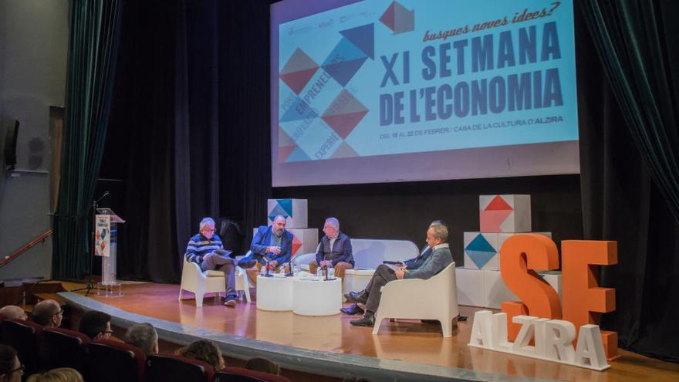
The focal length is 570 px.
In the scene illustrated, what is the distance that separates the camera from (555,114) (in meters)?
5.26

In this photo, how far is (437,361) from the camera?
372cm

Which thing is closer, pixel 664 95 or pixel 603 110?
pixel 664 95

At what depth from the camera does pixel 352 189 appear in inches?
281

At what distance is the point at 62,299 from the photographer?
21.1 feet

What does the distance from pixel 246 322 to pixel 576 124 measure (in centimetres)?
348

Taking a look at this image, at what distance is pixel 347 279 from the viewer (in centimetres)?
609

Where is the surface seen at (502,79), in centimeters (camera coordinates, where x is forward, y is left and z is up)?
(558, -161, 110)

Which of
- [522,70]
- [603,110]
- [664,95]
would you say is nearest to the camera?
[664,95]

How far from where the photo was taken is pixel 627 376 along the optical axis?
3.48 meters

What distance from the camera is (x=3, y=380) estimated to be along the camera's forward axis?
213cm

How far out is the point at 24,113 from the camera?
26.7 feet

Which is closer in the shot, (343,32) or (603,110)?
(603,110)

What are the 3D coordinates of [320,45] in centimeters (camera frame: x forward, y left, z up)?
(722, 24, 185)

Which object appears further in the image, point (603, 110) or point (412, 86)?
point (412, 86)

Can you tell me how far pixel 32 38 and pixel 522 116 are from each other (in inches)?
275

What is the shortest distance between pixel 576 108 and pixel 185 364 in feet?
13.9

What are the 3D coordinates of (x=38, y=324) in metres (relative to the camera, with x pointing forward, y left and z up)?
(3.20, 1.70, -0.75)

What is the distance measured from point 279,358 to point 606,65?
315 cm

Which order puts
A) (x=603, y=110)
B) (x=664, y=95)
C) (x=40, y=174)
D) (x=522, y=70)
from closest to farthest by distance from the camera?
(x=664, y=95) → (x=603, y=110) → (x=522, y=70) → (x=40, y=174)

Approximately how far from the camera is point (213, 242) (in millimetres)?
6363

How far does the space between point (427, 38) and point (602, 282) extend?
3.17 m

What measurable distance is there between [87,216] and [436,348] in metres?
5.79
